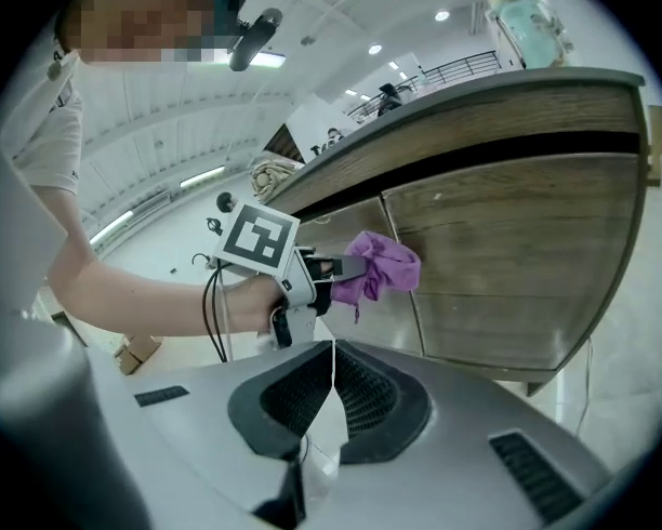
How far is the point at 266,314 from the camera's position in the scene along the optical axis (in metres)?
0.166

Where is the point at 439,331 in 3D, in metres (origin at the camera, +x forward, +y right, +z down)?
(0.310, 0.239, 0.148)

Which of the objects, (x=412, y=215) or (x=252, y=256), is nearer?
(x=252, y=256)

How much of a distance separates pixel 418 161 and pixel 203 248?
5352 millimetres

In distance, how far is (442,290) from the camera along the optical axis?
25.0 cm

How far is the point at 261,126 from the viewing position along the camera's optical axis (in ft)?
9.994

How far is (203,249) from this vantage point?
3998 millimetres

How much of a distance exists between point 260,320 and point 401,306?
0.938ft

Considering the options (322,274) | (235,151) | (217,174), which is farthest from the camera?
(217,174)

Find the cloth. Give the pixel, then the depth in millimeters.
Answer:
[382, 265], 228 millimeters

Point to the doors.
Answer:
[506,255]

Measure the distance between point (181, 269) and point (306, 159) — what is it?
14.592 feet

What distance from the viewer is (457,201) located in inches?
6.45

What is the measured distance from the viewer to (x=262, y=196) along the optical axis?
34.3 centimetres

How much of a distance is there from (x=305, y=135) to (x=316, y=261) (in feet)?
13.136

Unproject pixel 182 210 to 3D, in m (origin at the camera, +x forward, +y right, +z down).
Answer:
(3.520, -4.157, -1.505)

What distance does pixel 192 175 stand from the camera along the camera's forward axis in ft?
9.326

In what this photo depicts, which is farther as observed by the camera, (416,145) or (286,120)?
(286,120)

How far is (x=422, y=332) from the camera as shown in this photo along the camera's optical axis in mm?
345
